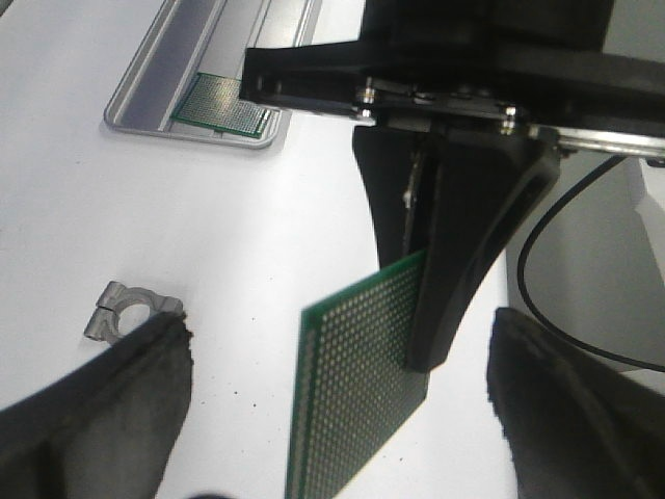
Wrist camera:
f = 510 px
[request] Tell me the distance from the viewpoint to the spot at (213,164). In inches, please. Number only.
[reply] 16.1
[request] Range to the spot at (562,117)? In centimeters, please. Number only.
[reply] 13.5
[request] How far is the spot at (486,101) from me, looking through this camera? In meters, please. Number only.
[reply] 0.134
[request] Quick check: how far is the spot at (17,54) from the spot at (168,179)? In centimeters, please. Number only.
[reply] 22.1
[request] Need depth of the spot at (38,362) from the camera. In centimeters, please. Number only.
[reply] 32.1
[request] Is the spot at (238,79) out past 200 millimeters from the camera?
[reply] yes
